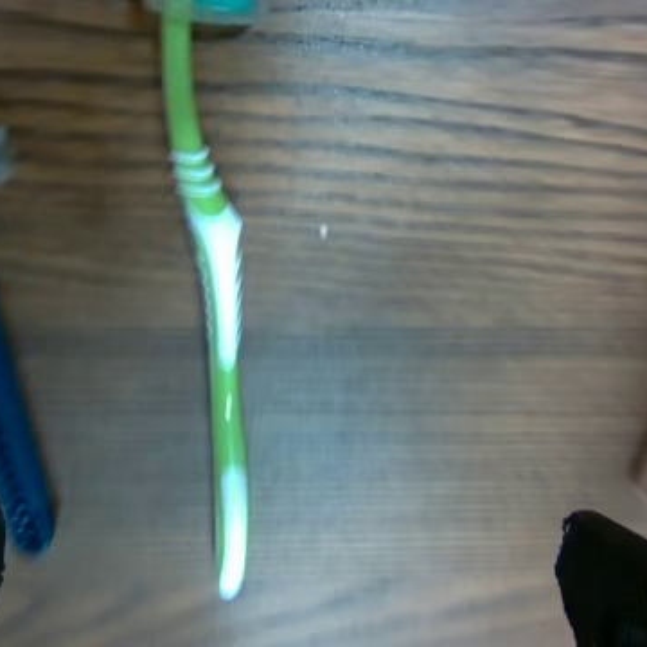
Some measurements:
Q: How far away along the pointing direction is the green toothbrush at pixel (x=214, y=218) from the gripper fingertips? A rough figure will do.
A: Roughly 6 cm.
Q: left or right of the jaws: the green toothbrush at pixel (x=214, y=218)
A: Left.
